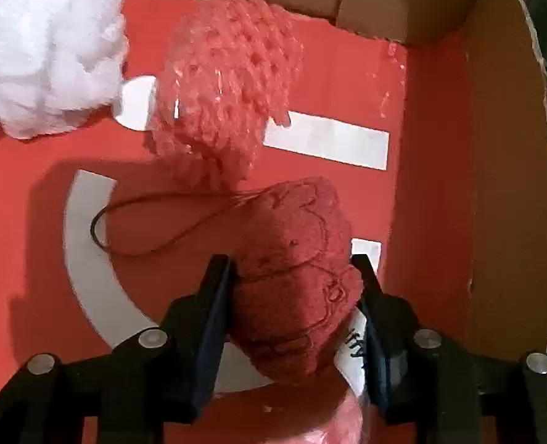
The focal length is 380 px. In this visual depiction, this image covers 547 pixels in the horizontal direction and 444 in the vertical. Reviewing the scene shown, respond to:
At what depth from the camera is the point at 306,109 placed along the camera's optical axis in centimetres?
17.5

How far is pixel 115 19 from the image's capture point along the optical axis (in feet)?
0.43

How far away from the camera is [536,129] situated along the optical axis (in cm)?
9.7

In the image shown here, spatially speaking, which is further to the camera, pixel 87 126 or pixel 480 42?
pixel 87 126

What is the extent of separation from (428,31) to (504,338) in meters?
0.16

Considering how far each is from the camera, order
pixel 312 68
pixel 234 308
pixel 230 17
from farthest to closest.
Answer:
pixel 312 68
pixel 230 17
pixel 234 308

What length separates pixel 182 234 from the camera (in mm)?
154

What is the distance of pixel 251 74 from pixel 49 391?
116 millimetres

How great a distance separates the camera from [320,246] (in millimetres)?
106

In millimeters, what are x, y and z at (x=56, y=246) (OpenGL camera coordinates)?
(-95, -13, -147)

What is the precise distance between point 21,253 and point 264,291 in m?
0.12

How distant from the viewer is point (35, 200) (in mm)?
152

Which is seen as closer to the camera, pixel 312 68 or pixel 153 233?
pixel 153 233

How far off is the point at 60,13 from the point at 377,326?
148mm

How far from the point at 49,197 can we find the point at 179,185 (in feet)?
0.21

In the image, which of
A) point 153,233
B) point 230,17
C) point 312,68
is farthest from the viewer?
point 312,68

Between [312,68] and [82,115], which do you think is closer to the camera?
[82,115]

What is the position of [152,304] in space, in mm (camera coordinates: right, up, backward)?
(-48, -34, -144)

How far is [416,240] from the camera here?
0.501ft

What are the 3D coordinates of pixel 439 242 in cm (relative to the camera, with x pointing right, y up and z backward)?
(6.7, -1.0, -14.4)

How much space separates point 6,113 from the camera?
0.421 ft

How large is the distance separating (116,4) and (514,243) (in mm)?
171

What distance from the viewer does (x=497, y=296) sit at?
10.3 cm
